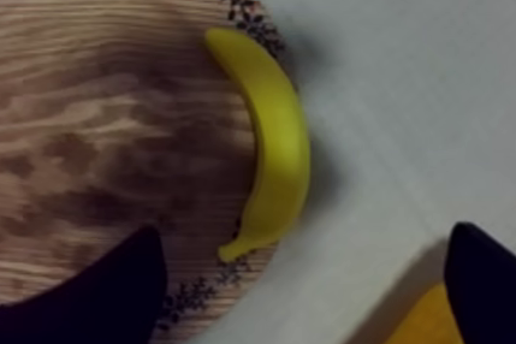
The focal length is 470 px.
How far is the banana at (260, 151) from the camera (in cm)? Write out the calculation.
Physical size: about 12.9 cm
Edges: (254, 41), (266, 246)
Size in the image = sqrt((266 - 254)^2 + (246 - 41)^2) = 205 px
Distance = focal length * physical size / size in the image = 470 * 12.9 / 205 = 29.6 cm
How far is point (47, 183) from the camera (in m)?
0.268
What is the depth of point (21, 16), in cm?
26.7
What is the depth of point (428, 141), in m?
0.357
